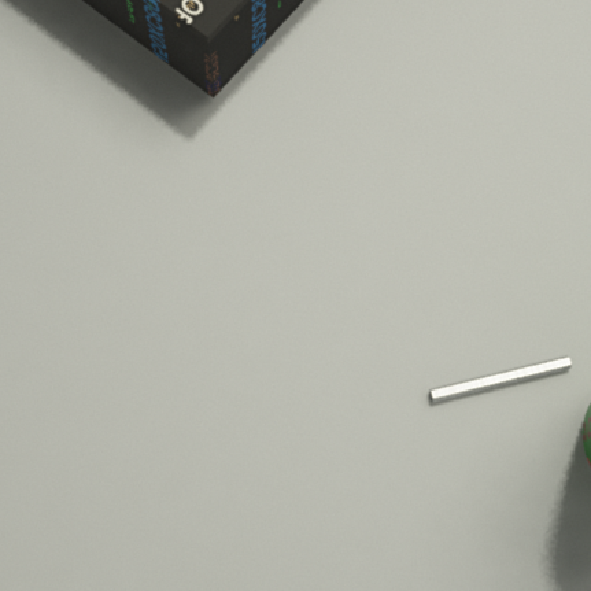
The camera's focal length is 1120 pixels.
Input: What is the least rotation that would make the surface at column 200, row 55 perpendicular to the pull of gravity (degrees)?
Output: 90°
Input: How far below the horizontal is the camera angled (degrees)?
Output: 73°
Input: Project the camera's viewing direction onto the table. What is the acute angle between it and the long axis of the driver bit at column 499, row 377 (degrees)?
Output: 72°
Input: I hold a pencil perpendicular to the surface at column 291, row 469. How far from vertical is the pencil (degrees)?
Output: 0°
